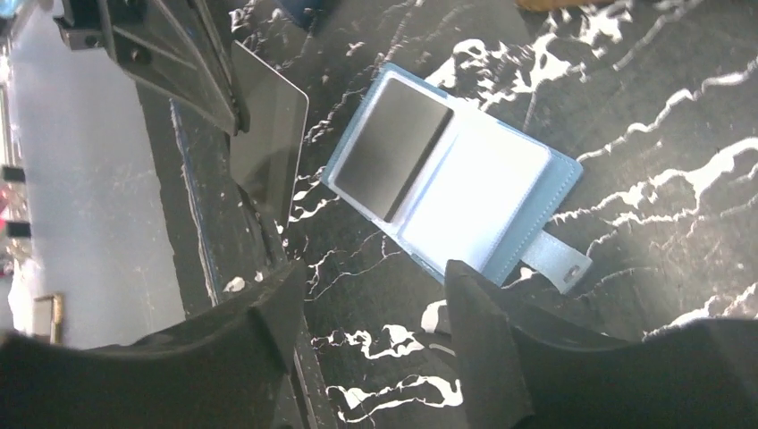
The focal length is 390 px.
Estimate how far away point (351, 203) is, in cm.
27.8
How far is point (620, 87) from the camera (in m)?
0.21
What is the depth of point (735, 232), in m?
0.18
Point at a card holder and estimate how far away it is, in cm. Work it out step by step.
Position in the image: (487, 191)
Edge pixels: (427, 270), (507, 124)
Apparent size = √((507 − 427)² + (270 − 124)²) = 166 px
Actual size ≈ 10.2 cm
Depth = focal length × actual size ÷ apparent size = 390 × 10.2 ÷ 166 = 24.0 cm
